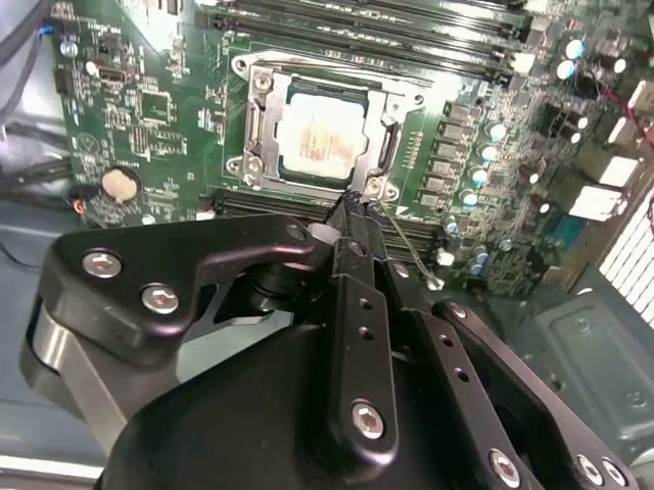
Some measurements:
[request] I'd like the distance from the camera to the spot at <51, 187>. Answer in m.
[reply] 0.262 meters
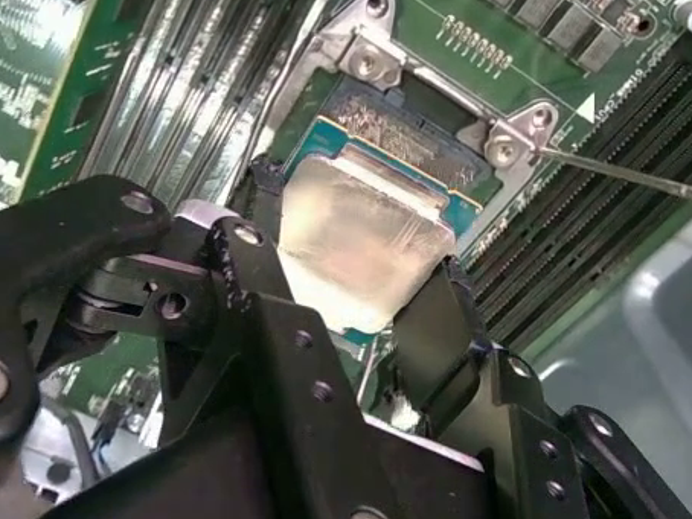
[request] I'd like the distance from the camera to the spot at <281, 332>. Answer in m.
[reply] 0.085 meters
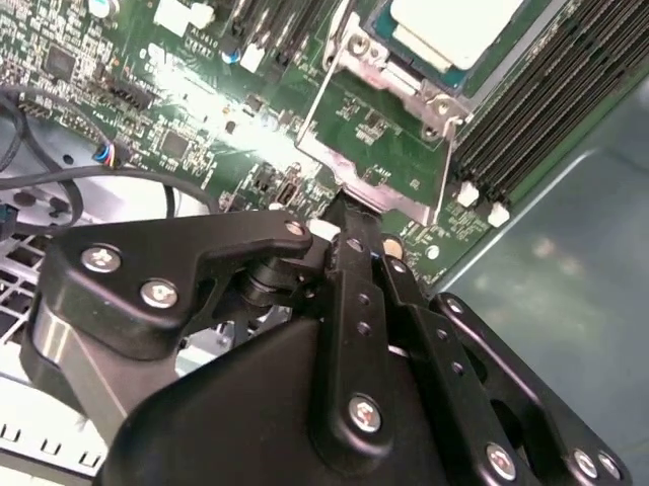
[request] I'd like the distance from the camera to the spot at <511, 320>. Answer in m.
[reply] 0.242 meters
